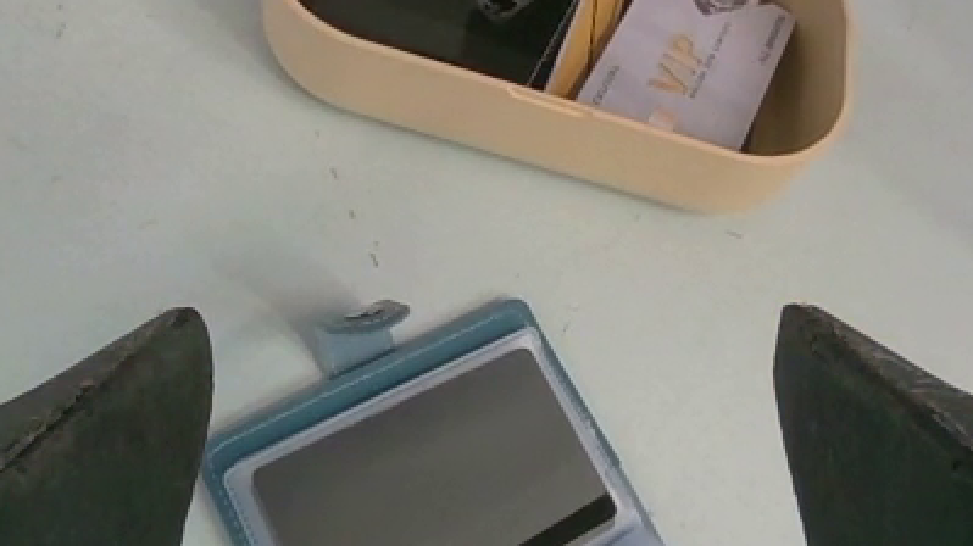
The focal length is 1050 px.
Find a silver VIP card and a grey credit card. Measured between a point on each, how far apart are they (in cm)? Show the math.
Silver VIP card: pixel (696, 54), depth ≈ 35.2 cm
Grey credit card: pixel (442, 500), depth ≈ 27.7 cm
Offset in the image plane ≈ 15.2 cm
Depth offset = 35.2 - 27.7 = 7.5 cm
Straight-line distance = √(offset in the image plane² + depth offset²) = √(15.2² + 7.5²) = 16.9 cm
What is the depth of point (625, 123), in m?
0.304
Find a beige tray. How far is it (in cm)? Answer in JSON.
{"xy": [537, 113], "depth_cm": 30.7}
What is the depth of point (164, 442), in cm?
12.8
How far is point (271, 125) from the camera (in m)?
0.328
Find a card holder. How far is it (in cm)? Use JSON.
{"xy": [240, 469], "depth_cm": 27.2}
